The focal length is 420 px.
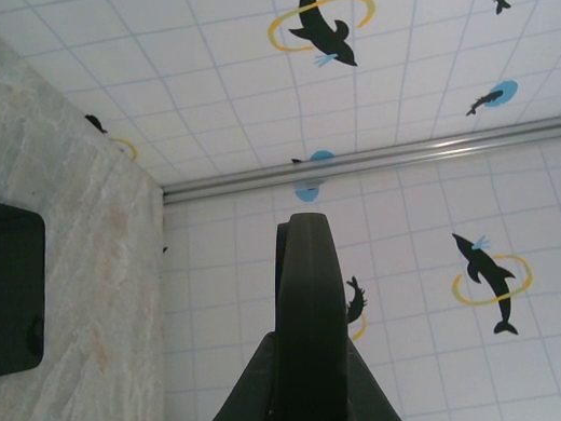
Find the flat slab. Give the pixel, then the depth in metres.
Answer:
[8,292], 0.388 metres

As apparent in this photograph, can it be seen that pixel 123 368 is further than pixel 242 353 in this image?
No

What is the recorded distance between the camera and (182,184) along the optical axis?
837 millimetres

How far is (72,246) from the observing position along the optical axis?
50.6 cm

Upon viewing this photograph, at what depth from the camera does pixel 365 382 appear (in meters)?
0.068

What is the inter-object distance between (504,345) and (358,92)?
473mm

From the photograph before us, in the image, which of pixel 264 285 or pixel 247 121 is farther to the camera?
pixel 264 285

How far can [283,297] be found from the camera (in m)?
0.076

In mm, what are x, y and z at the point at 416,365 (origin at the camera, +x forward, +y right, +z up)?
(687, 226, -255)

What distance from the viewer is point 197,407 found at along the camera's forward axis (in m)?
0.722

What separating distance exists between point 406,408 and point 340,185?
40.4 centimetres

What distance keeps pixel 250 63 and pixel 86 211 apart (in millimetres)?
282

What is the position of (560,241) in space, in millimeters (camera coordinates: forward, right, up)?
(710, 489, -54)

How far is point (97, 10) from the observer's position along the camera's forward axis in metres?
0.449

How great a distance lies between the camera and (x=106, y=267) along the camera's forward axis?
56.8cm

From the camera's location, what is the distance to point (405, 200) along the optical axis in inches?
30.80

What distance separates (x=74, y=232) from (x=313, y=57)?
0.369 metres

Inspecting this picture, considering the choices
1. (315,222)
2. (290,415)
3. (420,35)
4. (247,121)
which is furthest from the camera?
(247,121)
